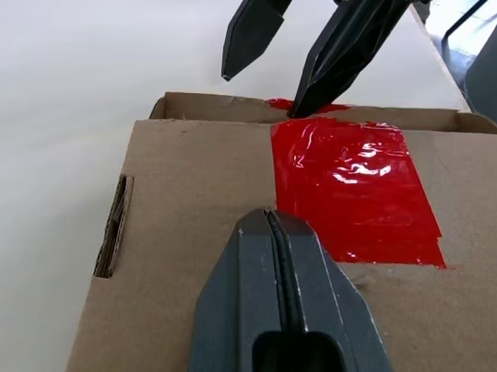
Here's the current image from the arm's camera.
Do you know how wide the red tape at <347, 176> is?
Roughly 1.8 inches.
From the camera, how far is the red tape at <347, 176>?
The red tape at <347, 176> sits about 4.6 inches away.
